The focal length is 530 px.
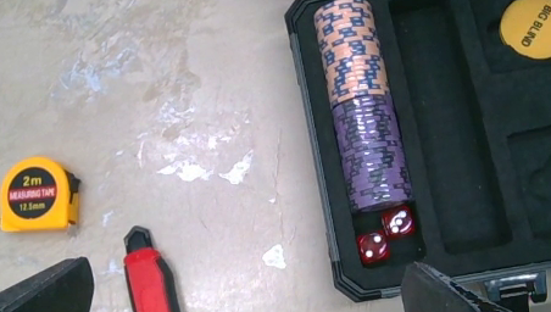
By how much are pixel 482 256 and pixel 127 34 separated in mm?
318

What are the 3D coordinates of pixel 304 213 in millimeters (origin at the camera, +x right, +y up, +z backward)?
(21, -43, -384)

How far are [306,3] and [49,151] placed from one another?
0.766 ft

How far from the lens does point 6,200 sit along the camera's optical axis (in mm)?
393

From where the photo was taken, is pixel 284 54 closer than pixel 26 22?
Yes

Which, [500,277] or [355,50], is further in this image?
[355,50]

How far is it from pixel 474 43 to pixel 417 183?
0.100 metres

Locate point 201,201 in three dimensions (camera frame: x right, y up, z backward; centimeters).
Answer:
(-5.6, -3.5, -39.6)

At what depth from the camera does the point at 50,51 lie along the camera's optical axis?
1.452ft

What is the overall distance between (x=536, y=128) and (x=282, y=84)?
181mm

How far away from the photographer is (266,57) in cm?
41.6

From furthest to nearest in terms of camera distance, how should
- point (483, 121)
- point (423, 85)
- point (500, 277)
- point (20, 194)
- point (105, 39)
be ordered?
point (105, 39) > point (20, 194) > point (423, 85) > point (483, 121) > point (500, 277)

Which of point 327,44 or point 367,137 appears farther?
point 327,44

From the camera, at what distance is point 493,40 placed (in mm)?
358

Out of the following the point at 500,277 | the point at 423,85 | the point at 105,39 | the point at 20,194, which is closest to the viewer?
the point at 500,277

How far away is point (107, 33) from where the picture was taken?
1.442ft

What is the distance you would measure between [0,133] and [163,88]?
0.466 ft

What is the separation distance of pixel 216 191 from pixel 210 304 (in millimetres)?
83

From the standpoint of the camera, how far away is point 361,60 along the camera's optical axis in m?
0.333

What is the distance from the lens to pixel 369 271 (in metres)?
0.317

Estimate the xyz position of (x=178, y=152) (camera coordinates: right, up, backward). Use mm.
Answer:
(-75, 2, -407)

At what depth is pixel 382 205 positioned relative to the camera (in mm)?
321

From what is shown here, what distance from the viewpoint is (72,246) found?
1.312 feet
